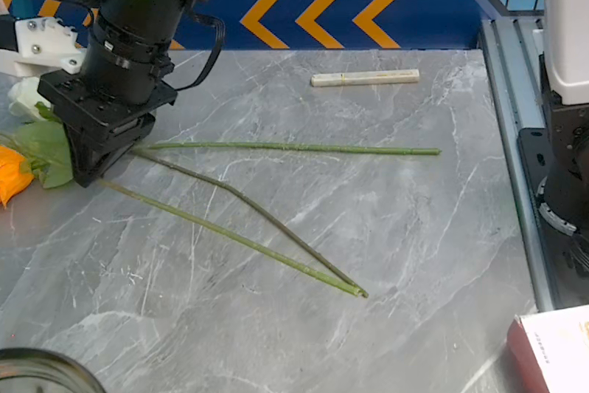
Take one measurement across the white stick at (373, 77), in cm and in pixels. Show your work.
Actual size ≈ 13.1 cm
Edge pixels: (311, 80), (418, 75)
Apparent size = √((418 − 311)² + (80 − 75)²) = 107 px
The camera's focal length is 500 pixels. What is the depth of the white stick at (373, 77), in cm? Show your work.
Distance from the camera = focal length × actual size ÷ apparent size = 500 × 13.1 ÷ 107 = 61.2 cm
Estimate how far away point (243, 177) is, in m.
0.517
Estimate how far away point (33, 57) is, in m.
0.415
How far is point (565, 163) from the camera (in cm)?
37.5
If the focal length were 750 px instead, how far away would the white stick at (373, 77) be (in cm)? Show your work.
Distance from the camera = focal length × actual size ÷ apparent size = 750 × 13.1 ÷ 107 = 91.8 cm
